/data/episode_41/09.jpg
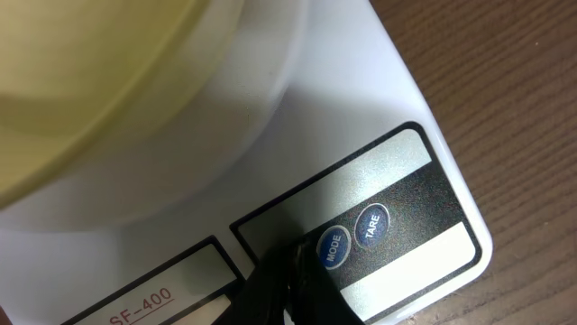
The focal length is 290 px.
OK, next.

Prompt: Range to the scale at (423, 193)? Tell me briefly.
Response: It's about 3.7 inches away.

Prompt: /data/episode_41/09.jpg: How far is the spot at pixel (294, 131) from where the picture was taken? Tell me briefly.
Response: 3.5 inches or so.

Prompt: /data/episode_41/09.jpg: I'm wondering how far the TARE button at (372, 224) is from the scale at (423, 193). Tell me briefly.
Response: They're about 0.8 inches apart.

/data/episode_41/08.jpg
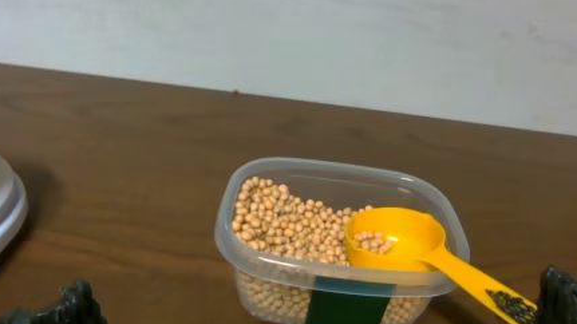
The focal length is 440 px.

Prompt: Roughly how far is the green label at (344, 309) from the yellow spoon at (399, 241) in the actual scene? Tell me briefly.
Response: Straight line: 2.7 inches.

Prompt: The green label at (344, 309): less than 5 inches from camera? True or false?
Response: False

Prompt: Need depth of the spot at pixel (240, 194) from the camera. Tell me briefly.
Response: It's 11.5 inches away.

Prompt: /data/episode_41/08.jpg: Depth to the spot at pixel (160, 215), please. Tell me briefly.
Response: I'd estimate 14.6 inches.

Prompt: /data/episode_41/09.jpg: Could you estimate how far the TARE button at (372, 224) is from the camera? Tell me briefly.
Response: I'd say 3.7 inches.

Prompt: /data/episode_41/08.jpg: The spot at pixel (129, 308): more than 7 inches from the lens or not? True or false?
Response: True

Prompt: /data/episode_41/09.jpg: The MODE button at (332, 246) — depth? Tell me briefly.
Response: I'd say 3.7 inches.

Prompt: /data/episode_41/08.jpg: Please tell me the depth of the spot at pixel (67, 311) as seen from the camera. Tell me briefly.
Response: Roughly 3.5 inches.

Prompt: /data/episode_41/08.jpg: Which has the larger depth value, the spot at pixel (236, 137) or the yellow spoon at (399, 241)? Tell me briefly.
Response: The farther one is the spot at pixel (236, 137).

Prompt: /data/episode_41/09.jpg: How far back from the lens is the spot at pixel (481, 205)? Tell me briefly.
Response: I'd say 4.5 inches.

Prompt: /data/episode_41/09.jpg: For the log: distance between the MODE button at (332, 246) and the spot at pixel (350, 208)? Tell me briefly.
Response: It comes to 0.5 inches.

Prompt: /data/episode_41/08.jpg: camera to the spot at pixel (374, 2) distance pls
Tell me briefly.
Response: That's 21.4 inches.

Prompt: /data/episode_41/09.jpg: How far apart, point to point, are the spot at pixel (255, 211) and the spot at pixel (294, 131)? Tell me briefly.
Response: 1.1 inches

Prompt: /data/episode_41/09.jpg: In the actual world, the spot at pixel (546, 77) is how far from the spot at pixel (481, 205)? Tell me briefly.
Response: Estimated: 2.1 inches.

